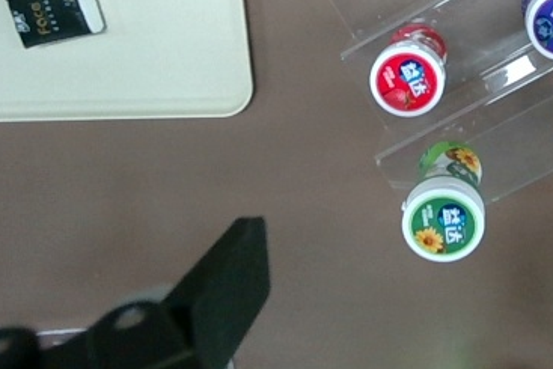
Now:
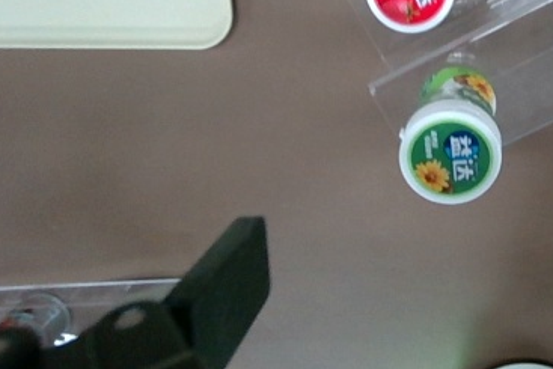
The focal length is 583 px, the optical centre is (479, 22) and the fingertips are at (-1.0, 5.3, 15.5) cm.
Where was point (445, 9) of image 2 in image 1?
[436, 97]
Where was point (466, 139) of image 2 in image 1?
[455, 210]
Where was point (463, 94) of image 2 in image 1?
[453, 169]
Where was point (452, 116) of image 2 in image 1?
[444, 193]
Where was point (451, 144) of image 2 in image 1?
[444, 215]
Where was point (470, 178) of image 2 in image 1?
[460, 241]
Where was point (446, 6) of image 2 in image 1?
[437, 95]
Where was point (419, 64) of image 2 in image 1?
[417, 138]
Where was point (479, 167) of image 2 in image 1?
[467, 232]
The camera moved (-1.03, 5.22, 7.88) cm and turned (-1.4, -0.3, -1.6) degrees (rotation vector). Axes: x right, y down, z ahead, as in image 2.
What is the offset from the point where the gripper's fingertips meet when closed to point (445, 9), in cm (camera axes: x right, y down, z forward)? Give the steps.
In image 1: (436, 97)
Lens distortion: small
With the camera's turn undone = (436, 97) rotated by (1.4, 0.3, 1.6) degrees = (437, 81)
Disparity in y = 81 − 9 = 72 px
Pixels from centre = 81 − 22 = 59 px
Depth = (focal length × move down − pixels from centre × move ahead) ÷ disparity = (583 × 5.22 − 59 × 7.88) ÷ 72 = (3043.26 − 464.92) ÷ 72 = 2578.34 ÷ 72 = 35.8 cm
Right of the camera = (x − centre x) × depth ÷ focal length = (445 − 479) × 35.8 ÷ 583 = -2.1 cm
Down from the camera = (y − centre y) × depth ÷ focal length = (9 − 22) × 35.8 ÷ 583 = -0.8 cm
Offset = (right, down, depth) − fingertips = (-2.1, -0.8, 35.8) − (-1.0, 5.3, 15.5) = (-1.1, -6.1, 20.3) cm
Would closing now pinch that exact spot? no
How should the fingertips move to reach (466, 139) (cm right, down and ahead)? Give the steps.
In image 1: (455, 210)
Lens distortion: small
With the camera's turn undone = (455, 210) rotated by (1.4, 0.3, 1.6) degrees = (453, 194)
Disparity in y = 194 − 139 = 55 px
Pixels from centre = 194 − 22 = 172 px
Depth = (focal length × move down − pixels from centre × move ahead) ÷ disparity = (583 × 5.22 − 172 × 7.88) ÷ 55 = (3043.26 − 1355.36) ÷ 55 = 1687.9 ÷ 55 = 30.7 cm
Right of the camera = (x − centre x) × depth ÷ focal length = (466 − 479) × 30.7 ÷ 583 = -0.7 cm
Down from the camera = (y − centre y) × depth ÷ focal length = (139 − 22) × 30.7 ÷ 583 = 6.2 cm
Offset = (right, down, depth) − fingertips = (-0.7, 6.2, 30.7) − (-1.0, 5.3, 15.5) = (0.3, 0.9, 15.2) cm
Would closing now pinch that exact spot? no
